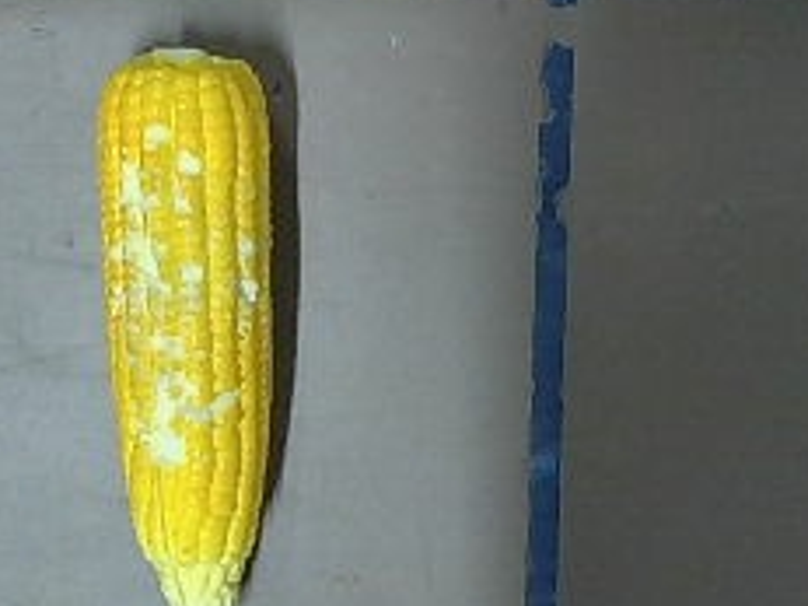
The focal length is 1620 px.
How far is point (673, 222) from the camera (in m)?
0.505
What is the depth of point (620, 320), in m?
0.511
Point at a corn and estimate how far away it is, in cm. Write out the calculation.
Position in the image: (187, 110)
Opposite edges: (109, 348), (270, 345)
Size in the image = √((270 - 109)² + (348 - 345)²) = 161 px
Real size ≈ 4.8 cm
Depth = focal length · real size / size in the image = 1620 · 4.8 / 161 = 48.3 cm
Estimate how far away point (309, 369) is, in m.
0.517
